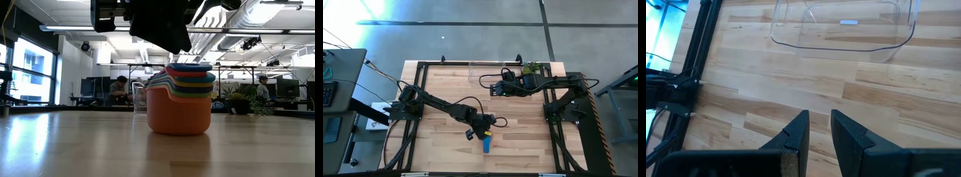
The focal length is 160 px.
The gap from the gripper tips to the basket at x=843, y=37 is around 0.316 m.
